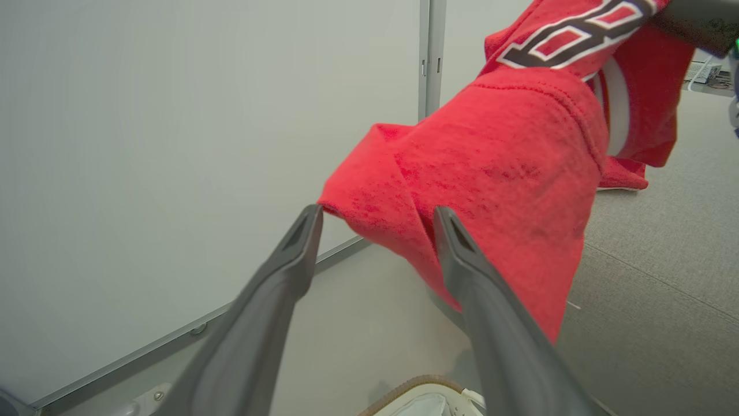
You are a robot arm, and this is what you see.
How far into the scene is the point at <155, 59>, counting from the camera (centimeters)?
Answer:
37.8
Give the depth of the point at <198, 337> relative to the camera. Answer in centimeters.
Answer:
62.8
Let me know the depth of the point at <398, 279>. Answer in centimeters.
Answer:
74.0
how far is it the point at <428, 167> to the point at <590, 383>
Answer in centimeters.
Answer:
48.1
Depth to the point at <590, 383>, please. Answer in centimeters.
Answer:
38.1
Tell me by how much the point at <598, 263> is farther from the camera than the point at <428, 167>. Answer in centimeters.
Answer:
23.1
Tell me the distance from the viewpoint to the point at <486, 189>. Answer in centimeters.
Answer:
11.7
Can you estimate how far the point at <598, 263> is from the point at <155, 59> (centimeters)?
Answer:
65.9
